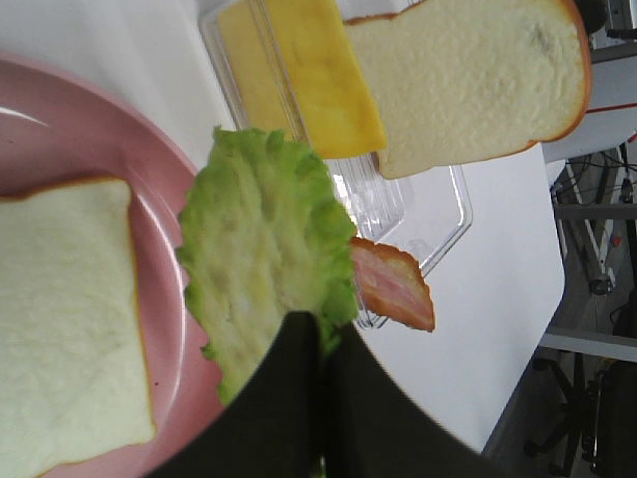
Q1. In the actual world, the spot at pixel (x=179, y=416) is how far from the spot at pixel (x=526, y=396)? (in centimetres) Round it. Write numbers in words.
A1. two hundred forty-three centimetres

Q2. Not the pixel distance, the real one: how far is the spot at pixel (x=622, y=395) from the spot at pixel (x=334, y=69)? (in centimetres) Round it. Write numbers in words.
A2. two hundred eighteen centimetres

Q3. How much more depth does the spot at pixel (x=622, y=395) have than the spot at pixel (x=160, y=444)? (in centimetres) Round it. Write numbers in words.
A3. one hundred seventy-four centimetres

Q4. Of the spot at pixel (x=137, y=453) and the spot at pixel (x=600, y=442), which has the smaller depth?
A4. the spot at pixel (x=137, y=453)

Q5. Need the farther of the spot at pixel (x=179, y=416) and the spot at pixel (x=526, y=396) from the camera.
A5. the spot at pixel (x=526, y=396)

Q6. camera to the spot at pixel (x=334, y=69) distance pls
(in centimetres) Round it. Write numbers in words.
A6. twenty-one centimetres

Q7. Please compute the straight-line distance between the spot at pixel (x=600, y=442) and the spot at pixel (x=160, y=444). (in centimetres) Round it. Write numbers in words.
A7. two hundred twelve centimetres

